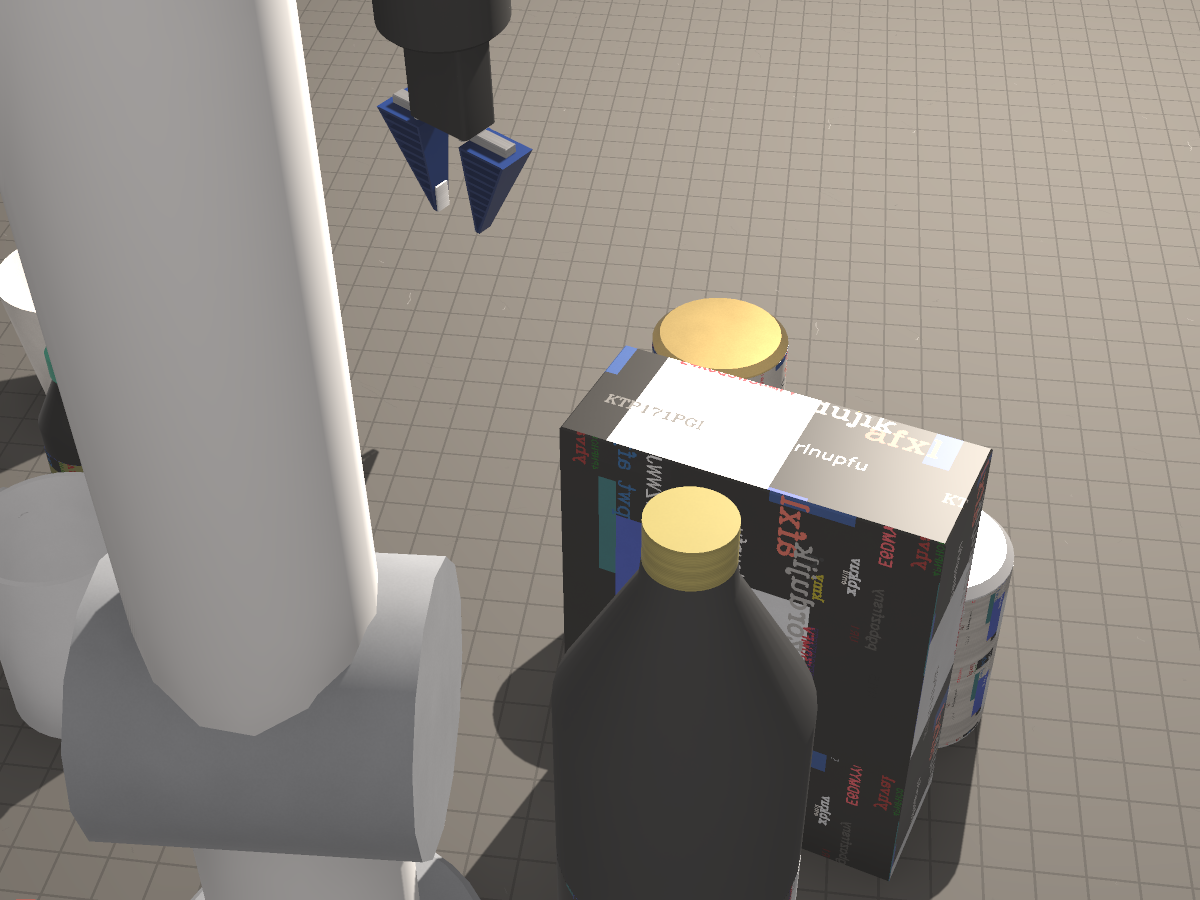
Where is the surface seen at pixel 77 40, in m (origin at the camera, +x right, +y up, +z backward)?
(-0.118, 0.093, -0.390)

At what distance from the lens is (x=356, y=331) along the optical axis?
3.691ft

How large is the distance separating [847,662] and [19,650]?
39.5 centimetres

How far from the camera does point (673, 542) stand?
0.513 metres

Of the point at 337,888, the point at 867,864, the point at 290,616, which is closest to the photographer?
the point at 290,616

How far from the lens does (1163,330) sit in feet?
3.683

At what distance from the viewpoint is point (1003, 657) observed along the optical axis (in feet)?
2.954

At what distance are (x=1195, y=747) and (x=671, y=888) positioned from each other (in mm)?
395

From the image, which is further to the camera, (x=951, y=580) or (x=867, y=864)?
(x=867, y=864)

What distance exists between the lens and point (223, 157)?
42.2 cm

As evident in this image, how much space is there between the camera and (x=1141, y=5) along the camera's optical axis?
1489mm

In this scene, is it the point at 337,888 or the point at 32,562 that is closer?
the point at 337,888

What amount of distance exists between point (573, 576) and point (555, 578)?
0.184 m

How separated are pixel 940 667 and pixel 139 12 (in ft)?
1.561

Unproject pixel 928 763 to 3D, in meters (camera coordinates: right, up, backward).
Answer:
(0.153, -0.146, -0.803)

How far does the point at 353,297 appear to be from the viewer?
1155mm

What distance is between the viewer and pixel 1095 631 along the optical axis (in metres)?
0.914
